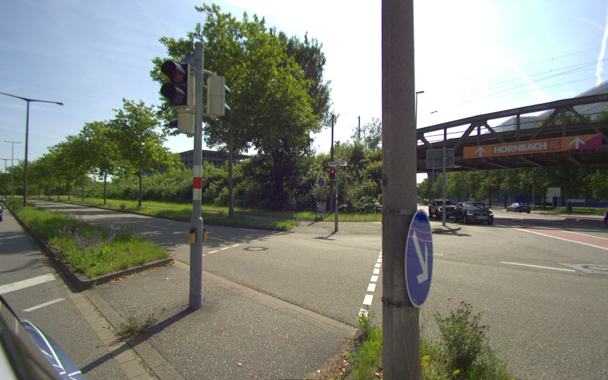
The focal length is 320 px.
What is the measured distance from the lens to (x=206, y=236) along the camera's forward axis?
1294 cm

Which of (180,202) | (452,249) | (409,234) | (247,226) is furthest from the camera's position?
(180,202)

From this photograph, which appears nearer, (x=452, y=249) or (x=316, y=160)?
(x=452, y=249)

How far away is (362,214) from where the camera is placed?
1002 inches

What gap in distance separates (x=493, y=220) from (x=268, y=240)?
17.2 metres

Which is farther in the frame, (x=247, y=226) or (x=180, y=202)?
(x=180, y=202)

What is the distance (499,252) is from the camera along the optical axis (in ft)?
33.1

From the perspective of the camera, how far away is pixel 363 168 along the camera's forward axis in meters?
32.0

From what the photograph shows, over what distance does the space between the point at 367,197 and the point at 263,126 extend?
1161 cm

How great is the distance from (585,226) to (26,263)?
28379mm

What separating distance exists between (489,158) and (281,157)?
19192mm

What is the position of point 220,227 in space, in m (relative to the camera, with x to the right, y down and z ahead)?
(-4.45, 2.13, 17.76)

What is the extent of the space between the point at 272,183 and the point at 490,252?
23.0 metres

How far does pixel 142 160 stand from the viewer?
109 feet

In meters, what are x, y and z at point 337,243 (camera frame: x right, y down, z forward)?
(1.41, 1.98, 11.74)

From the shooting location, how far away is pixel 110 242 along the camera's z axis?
7976 mm

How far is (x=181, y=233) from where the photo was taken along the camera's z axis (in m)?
13.9

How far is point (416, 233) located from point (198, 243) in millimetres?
10170

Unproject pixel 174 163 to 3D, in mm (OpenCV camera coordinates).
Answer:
(-14079, -2729, 35465)

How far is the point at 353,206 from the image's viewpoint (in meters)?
25.9

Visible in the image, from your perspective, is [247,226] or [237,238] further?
[247,226]

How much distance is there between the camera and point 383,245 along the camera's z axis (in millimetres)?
11269

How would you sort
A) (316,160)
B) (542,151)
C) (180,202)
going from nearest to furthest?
1. (542,151)
2. (316,160)
3. (180,202)
